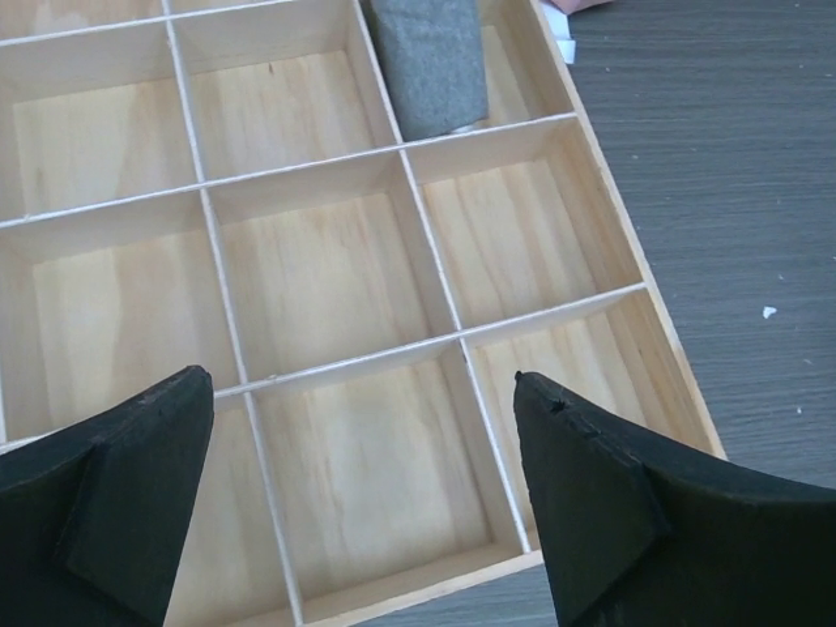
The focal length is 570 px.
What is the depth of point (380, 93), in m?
0.318
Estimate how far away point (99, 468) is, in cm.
8.8
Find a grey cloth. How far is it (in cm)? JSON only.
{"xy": [426, 32], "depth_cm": 31.4}
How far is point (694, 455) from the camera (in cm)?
9.0
